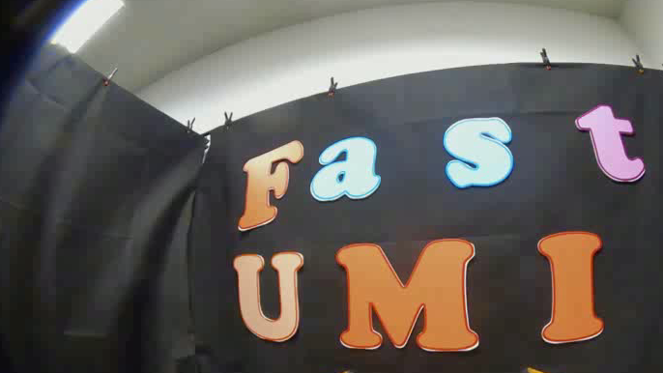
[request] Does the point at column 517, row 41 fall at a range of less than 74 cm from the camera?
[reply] No
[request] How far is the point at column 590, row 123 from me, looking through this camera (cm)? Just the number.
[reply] 69.2
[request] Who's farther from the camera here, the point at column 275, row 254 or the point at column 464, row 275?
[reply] point at column 275, row 254
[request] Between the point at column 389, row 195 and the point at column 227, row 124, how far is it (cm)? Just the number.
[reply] 104.0
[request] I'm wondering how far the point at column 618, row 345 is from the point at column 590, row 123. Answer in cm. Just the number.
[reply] 72.9
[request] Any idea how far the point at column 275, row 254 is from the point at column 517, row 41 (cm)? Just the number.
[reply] 158.3
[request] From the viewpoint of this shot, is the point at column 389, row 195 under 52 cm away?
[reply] No
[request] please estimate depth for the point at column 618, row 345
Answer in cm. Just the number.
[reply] 40.5
